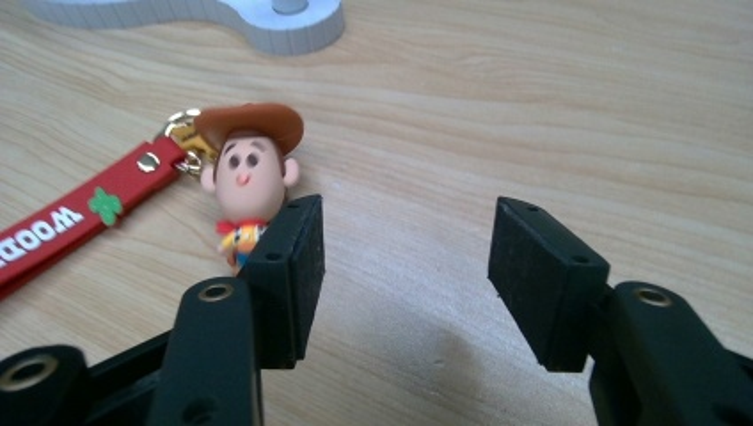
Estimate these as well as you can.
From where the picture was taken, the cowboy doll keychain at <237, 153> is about 137 millimetres away.
